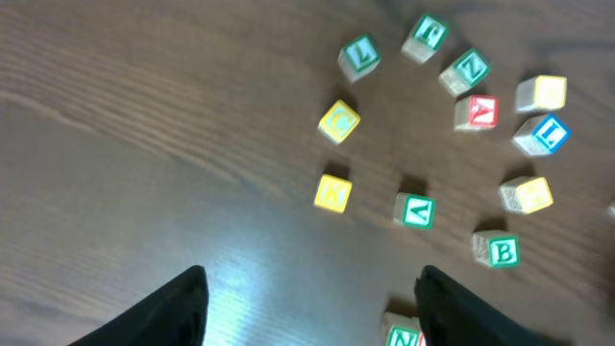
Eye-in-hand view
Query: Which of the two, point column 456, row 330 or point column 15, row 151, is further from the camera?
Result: Point column 15, row 151
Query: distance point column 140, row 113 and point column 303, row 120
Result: Around 17.3 centimetres
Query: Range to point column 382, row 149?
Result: Around 33.9 centimetres
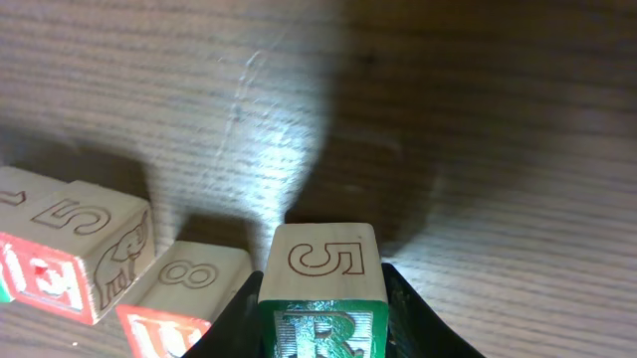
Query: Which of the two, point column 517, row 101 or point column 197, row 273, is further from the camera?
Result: Point column 197, row 273
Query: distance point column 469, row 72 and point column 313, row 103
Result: Around 3.8 centimetres
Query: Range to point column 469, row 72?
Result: Around 7.5 centimetres
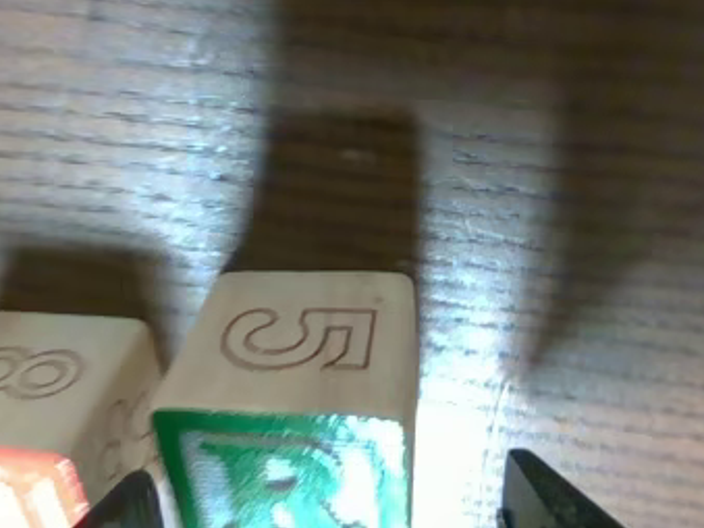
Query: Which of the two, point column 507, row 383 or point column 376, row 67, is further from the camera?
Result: Point column 507, row 383
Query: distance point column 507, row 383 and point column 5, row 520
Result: Around 7.7 centimetres
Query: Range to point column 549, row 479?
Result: Around 8.4 centimetres
